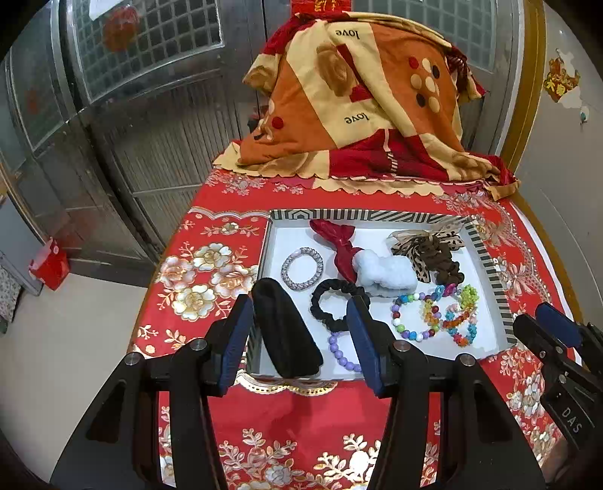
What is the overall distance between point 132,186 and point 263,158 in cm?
79.8

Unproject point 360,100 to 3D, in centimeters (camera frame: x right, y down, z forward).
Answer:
(14.1, -33.4, 44.4)

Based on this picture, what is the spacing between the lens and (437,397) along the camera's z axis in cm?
19.1

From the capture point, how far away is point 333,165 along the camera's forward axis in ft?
1.431

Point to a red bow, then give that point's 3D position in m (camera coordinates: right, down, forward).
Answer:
(339, 241), at (0.055, -0.007, 0.307)

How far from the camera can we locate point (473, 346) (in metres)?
0.215

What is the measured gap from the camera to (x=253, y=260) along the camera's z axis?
32.6 centimetres

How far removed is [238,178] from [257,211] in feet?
0.400

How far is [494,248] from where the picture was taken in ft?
1.026

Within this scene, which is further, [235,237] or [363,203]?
[363,203]

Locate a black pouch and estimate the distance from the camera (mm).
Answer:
(286, 332), 210 mm

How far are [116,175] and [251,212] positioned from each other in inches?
35.33

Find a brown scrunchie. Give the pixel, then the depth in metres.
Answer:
(433, 253), 0.284 metres

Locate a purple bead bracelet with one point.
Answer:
(340,354)

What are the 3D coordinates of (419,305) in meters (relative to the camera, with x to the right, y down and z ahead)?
(0.155, 0.076, 0.263)

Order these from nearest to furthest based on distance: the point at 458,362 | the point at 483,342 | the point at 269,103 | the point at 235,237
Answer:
the point at 458,362
the point at 483,342
the point at 235,237
the point at 269,103

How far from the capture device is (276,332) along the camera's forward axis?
211 millimetres

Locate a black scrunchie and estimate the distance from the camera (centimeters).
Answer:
(334, 302), 27.6 centimeters

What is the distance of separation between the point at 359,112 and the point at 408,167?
0.553 ft

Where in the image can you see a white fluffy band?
(388, 271)

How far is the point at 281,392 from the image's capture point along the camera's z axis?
21.1cm

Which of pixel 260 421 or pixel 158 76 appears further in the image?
pixel 158 76

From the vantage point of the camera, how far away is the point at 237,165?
0.492 m
